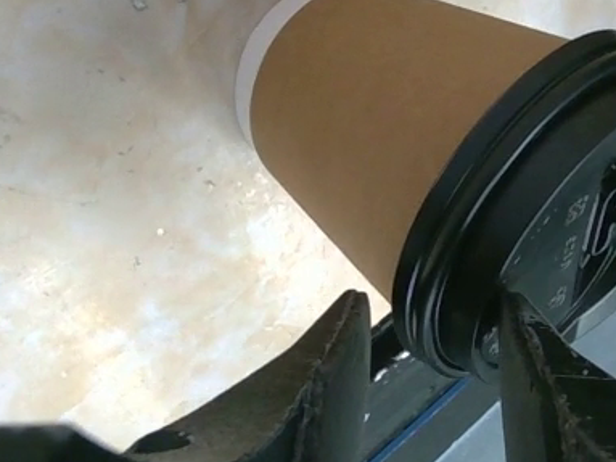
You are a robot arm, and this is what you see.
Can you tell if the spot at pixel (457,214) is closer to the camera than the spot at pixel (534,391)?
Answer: no
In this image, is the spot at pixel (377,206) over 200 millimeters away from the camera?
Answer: no
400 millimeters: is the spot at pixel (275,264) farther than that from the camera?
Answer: no
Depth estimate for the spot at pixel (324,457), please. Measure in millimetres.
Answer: 87
